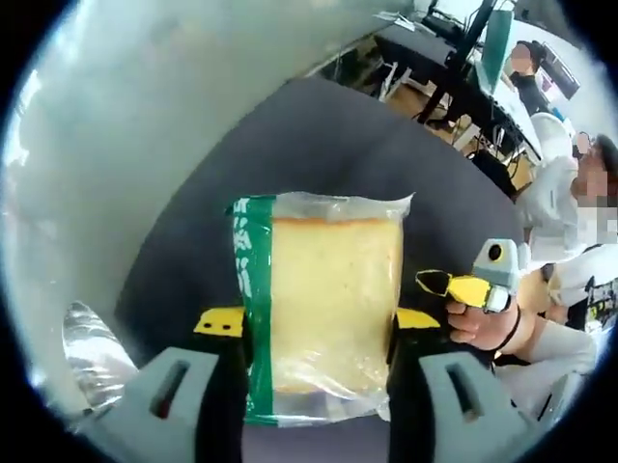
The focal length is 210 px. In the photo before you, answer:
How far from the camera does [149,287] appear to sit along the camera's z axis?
0.24 meters

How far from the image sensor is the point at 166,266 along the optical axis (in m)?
0.26

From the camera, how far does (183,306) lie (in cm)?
24.0

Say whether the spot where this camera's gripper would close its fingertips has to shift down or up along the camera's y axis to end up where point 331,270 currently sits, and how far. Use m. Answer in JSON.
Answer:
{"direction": "up", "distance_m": 0.029}

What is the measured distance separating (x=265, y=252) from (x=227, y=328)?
1.66 inches

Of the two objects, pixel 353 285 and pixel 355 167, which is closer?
pixel 353 285

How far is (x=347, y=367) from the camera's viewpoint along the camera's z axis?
84 mm

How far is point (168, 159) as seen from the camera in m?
0.25

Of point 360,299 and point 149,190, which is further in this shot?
point 149,190

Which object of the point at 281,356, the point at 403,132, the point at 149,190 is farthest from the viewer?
the point at 403,132

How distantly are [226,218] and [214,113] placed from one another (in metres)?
0.19

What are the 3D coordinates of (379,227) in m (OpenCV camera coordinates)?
(0.033, 0.002, 0.101)

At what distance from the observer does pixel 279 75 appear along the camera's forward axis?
1.208 feet

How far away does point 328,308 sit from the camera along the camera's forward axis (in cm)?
9.0

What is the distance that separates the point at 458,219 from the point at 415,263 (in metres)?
0.13

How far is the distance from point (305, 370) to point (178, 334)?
26.6cm

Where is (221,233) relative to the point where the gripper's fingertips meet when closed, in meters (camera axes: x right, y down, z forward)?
(-0.133, -0.035, 0.151)

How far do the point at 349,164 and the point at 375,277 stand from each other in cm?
25.5

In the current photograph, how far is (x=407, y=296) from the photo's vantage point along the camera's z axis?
26.0 centimetres

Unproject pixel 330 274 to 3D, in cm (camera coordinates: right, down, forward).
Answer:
(0.8, 2.4, 9.3)

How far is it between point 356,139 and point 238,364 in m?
0.35

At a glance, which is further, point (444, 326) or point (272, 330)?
point (444, 326)

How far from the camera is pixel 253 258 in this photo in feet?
0.30

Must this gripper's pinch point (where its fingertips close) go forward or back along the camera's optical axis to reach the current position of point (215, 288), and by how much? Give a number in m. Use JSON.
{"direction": "forward", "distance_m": 0.128}

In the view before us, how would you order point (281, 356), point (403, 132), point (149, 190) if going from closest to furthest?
point (281, 356) → point (149, 190) → point (403, 132)

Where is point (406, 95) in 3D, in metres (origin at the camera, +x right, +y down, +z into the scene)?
(0.814, -1.145, 1.420)

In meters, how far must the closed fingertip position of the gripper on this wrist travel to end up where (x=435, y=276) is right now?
0.14
